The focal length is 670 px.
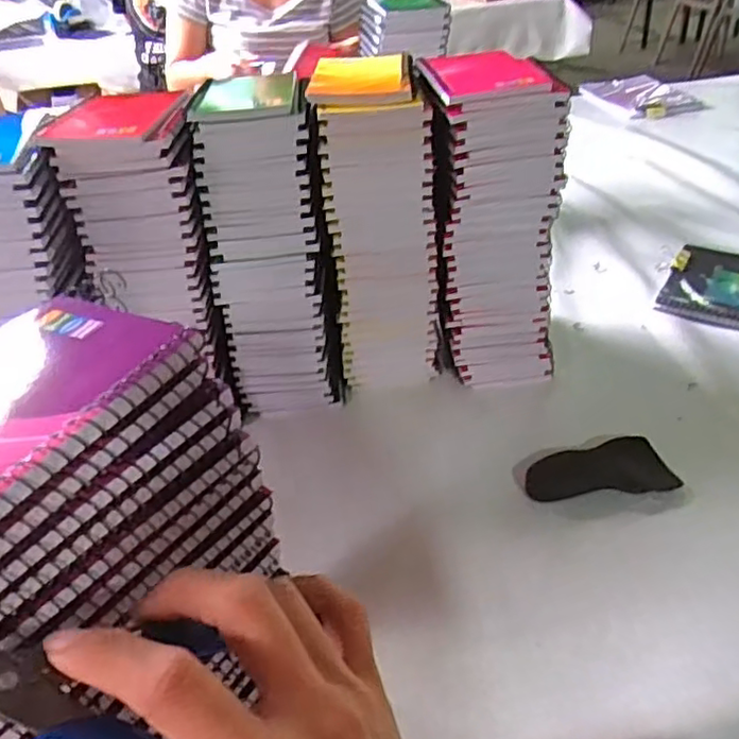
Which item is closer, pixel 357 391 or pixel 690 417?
pixel 690 417

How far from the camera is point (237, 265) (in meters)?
0.56

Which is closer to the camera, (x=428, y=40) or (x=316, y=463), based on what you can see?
(x=316, y=463)

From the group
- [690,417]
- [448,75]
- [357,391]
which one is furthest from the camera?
[357,391]

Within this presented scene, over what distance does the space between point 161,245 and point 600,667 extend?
0.43 metres

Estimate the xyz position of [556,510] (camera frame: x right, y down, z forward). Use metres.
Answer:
(0.146, 0.110, 0.524)

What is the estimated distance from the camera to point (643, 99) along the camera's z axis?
1186mm

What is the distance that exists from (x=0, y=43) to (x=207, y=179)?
213.3 centimetres

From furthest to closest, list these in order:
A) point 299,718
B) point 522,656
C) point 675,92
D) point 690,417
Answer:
point 675,92 > point 690,417 > point 522,656 > point 299,718

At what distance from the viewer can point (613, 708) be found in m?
0.40

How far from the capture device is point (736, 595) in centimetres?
44.8

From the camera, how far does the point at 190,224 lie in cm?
52.0

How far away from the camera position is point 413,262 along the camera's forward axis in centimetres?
57.1

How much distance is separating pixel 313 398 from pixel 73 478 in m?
0.43

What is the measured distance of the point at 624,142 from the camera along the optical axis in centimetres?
111.6

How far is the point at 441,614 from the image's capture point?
45.8cm

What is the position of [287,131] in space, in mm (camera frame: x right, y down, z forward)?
(-62, -179, 505)

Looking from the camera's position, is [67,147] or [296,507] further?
[296,507]

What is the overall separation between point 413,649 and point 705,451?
0.985ft

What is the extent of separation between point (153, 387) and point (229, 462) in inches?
1.93

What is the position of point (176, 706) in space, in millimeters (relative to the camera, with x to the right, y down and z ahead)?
(-49, 85, 170)

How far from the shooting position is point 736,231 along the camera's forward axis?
0.83 metres

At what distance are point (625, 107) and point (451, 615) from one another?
1.07m
